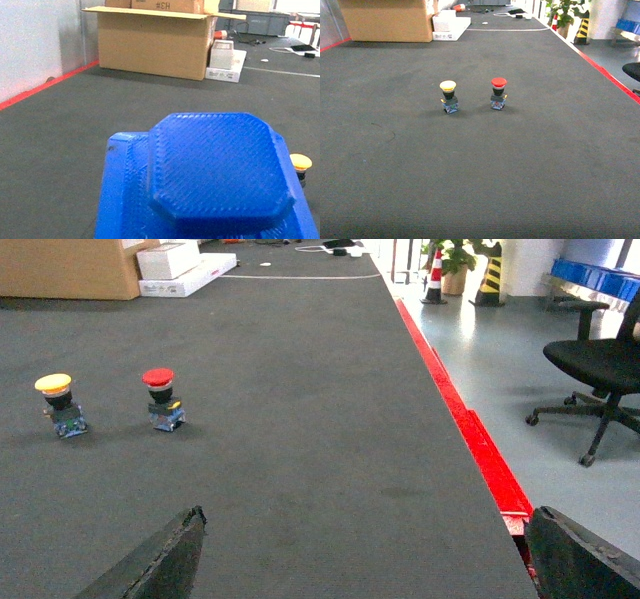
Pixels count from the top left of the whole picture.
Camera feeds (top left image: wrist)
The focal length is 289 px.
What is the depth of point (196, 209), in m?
0.062
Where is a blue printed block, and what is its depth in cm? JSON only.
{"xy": [216, 204], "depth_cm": 6.2}
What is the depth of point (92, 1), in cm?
129.9
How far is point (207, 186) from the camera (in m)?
0.064
